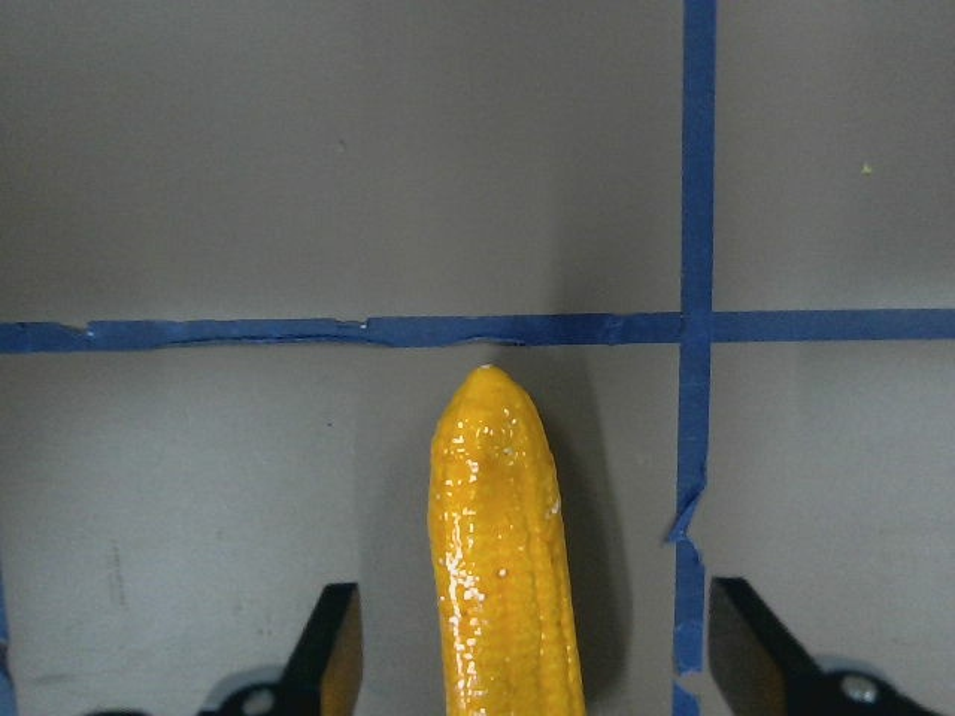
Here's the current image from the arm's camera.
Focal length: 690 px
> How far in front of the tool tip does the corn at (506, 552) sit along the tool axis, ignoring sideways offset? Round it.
Roughly 4 cm ahead of the tips.
